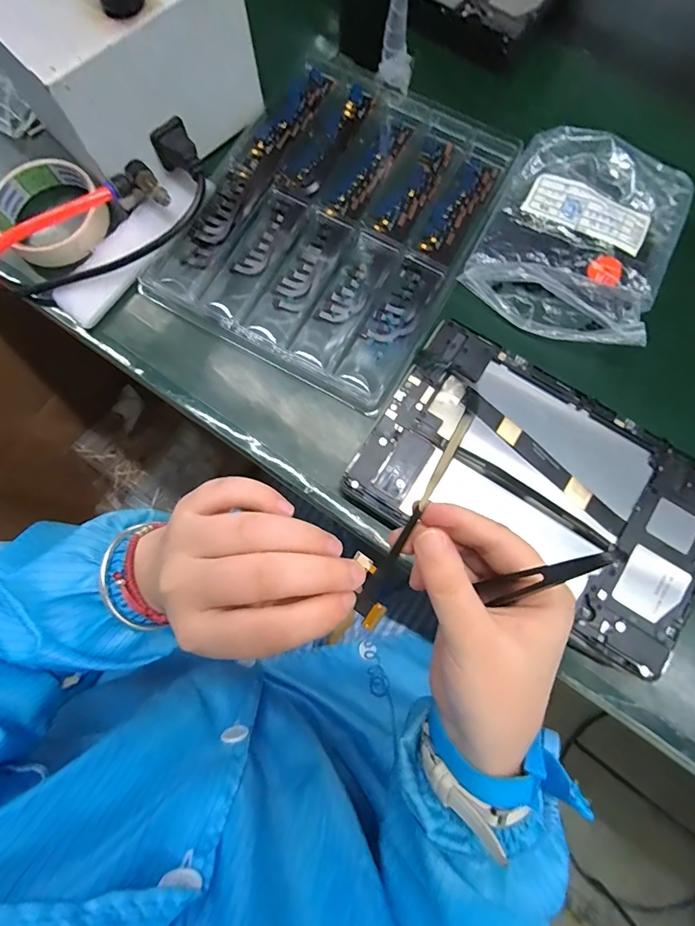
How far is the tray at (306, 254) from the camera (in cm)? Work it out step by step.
Edges: (415, 96), (274, 363)
True span ~ 24.9 cm
Span in pixels = sqrt((415 - 274)**2 + (363 - 96)**2) = 302 px
Focal length ~ 430 px
Distance from the camera = focal length * true span / span in pixels = 430 * 24.9 / 302 = 35.5 cm
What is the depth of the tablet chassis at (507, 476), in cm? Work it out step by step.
Edges: (386, 404), (694, 599)
True span ~ 25.4 cm
Span in pixels = sqrt((694 - 386)**2 + (599 - 404)**2) = 365 px
Distance from the camera = focal length * true span / span in pixels = 430 * 25.4 / 365 = 29.9 cm
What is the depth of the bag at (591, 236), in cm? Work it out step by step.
Edges: (626, 142), (533, 335)
True span ~ 16.9 cm
Span in pixels = sqrt((626 - 533)**2 + (335 - 142)**2) = 214 px
Distance from the camera = focal length * true span / span in pixels = 430 * 16.9 / 214 = 34.0 cm
